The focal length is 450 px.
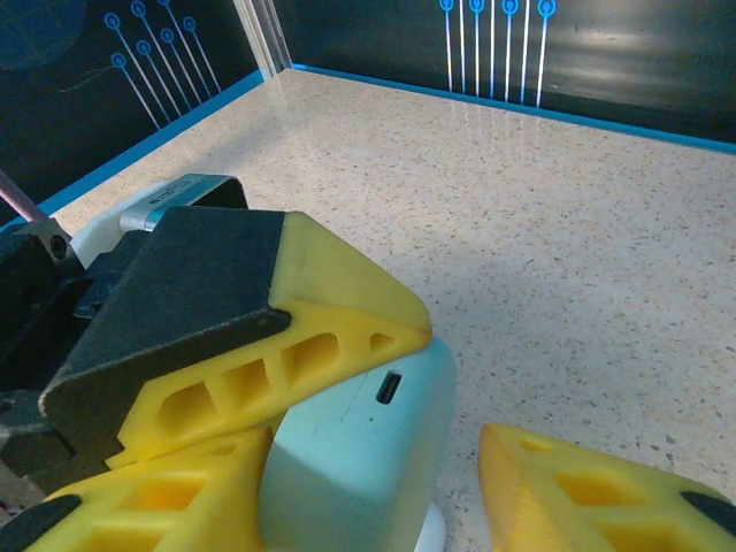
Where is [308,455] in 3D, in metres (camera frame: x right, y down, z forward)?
(-0.010, 0.030, 0.076)

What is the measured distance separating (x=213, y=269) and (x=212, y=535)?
45 millimetres

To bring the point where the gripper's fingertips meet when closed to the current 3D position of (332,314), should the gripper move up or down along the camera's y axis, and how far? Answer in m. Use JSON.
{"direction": "up", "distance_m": 0.028}

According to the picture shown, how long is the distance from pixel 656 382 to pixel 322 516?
0.24 m

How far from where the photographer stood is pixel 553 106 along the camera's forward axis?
464 mm

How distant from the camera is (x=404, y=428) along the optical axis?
80mm

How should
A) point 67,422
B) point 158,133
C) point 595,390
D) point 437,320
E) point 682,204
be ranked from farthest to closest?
point 158,133 > point 682,204 > point 437,320 > point 595,390 > point 67,422

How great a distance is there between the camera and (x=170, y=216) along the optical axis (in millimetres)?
105

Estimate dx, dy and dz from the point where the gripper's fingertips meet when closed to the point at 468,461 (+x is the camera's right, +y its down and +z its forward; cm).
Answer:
(5.1, 6.1, 14.4)

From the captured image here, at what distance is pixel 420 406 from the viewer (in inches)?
3.32

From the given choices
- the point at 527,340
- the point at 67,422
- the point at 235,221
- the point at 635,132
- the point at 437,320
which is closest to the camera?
the point at 67,422

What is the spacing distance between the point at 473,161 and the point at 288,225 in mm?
350

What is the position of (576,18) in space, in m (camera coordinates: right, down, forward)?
(0.185, -0.234, 0.398)

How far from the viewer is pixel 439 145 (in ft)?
1.46

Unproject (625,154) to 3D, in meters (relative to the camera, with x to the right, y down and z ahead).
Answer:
(0.216, -0.107, 0.378)

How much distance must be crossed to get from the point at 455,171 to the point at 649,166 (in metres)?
0.16

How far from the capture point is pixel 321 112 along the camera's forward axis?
1.786 ft

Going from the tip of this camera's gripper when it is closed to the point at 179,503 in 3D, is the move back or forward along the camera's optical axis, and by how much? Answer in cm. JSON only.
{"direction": "back", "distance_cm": 2.0}

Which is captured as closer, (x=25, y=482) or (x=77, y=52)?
(x=25, y=482)

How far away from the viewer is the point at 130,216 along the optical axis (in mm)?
148

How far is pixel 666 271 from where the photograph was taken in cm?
29.1

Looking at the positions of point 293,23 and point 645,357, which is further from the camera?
point 293,23

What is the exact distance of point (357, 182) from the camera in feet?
1.41

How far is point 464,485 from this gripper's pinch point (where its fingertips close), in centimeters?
16.1

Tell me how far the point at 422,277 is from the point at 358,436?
25.9cm

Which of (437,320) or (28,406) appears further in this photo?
(437,320)

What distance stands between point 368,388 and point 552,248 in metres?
0.28
